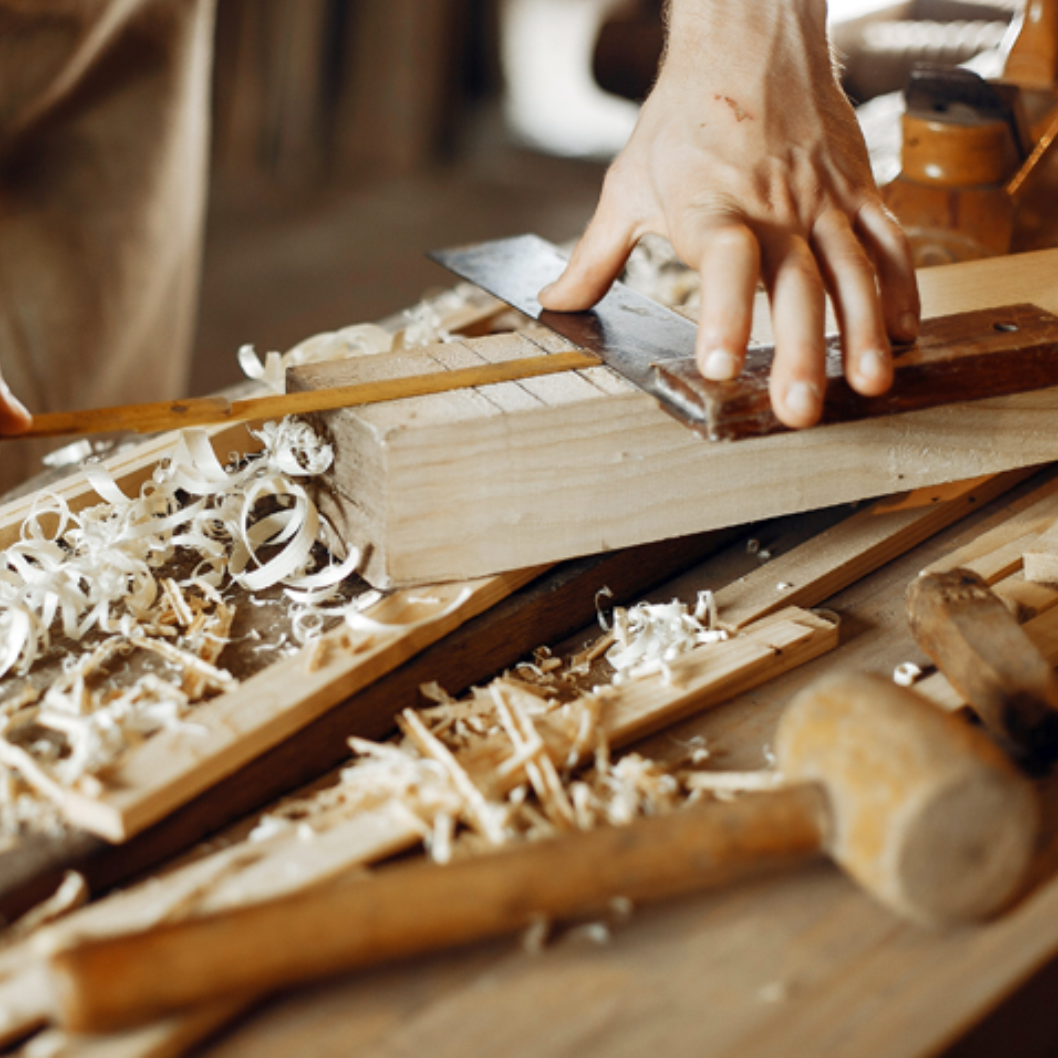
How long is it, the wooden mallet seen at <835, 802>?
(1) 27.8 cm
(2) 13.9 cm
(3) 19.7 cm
1
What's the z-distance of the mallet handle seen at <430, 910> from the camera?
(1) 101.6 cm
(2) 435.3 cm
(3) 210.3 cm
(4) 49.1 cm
4
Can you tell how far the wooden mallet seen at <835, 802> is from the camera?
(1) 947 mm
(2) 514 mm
2
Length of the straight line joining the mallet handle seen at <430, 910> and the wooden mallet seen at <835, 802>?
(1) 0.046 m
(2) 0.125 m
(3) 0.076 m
2
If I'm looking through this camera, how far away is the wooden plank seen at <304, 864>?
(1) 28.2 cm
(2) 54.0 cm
2
